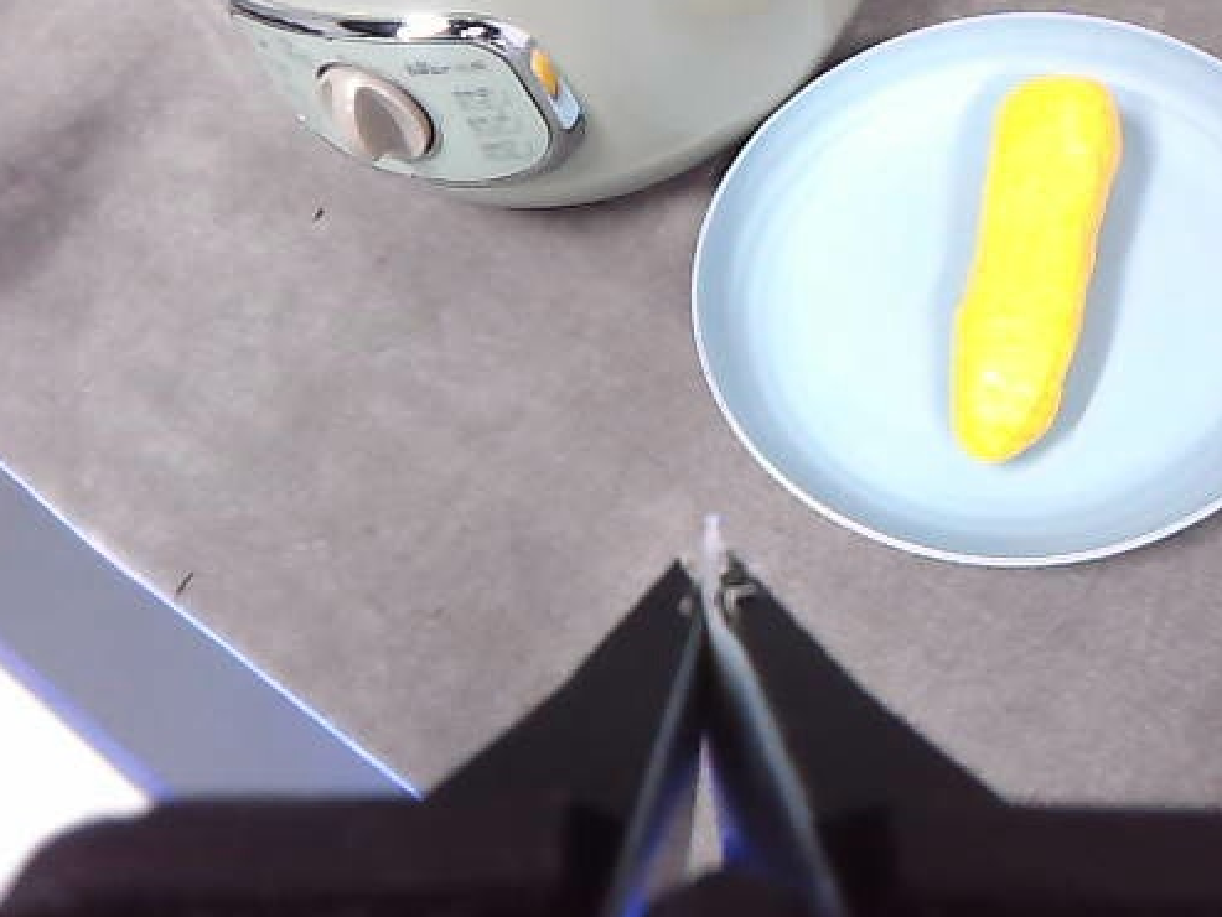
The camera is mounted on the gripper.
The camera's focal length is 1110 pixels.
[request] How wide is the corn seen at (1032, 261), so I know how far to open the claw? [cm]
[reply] approximately 3.6 cm
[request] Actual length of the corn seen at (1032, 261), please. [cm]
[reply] approximately 12.9 cm
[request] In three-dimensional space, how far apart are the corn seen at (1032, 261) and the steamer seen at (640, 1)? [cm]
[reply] approximately 14.2 cm
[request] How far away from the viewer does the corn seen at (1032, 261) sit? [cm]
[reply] approximately 33.6 cm
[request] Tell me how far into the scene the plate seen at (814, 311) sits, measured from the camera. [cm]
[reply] approximately 38.3 cm
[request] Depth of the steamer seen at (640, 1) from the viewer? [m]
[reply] approximately 0.338 m
